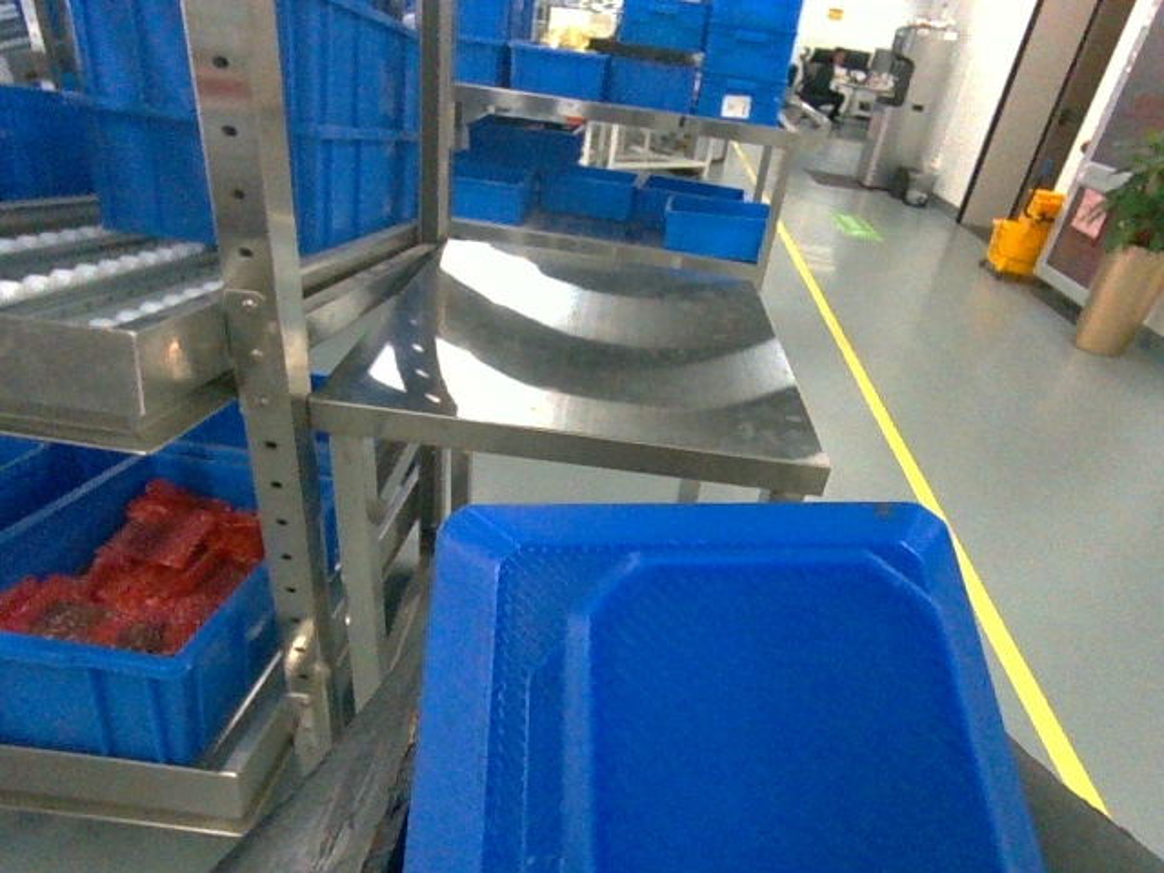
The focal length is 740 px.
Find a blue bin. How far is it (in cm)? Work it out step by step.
Location: (693, 690)
Edge pixels: (424, 688), (990, 688)
Size in pixels = 990 − 424 = 566 px
True size ≈ 5.0 cm
Distance = focal length × true size / size in pixels = 740 × 5.0 / 566 = 6.5 cm
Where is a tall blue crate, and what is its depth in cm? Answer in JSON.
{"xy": [75, 695], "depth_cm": 80.3}
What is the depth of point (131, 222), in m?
1.004
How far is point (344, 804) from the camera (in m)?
0.064
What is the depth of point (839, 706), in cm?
6.2
